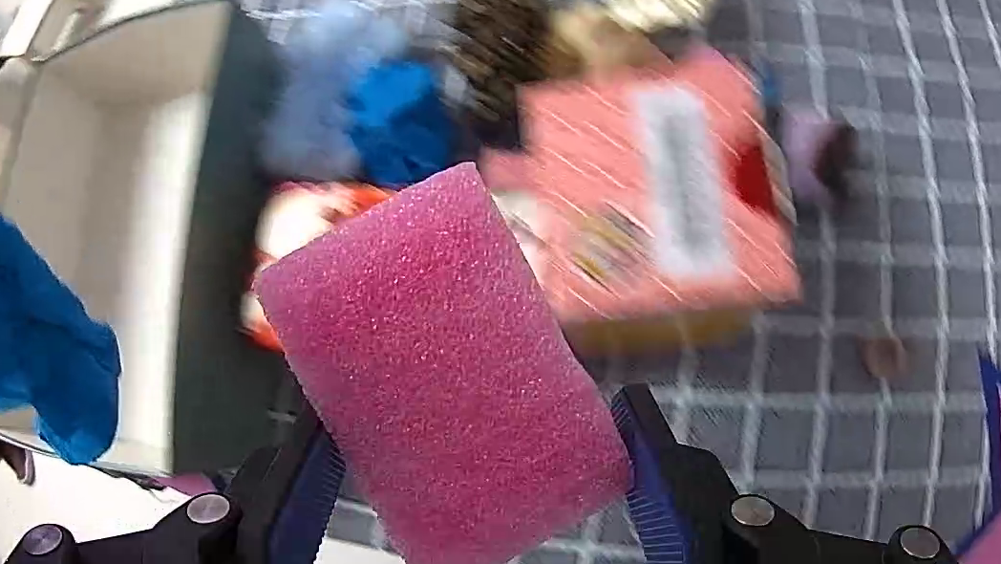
true width of the pink sponge = 1.7 in.
distance from camera to the pink sponge = 3.9 in.
the blue cloth at (16, 343) distance from lens = 4.3 in.
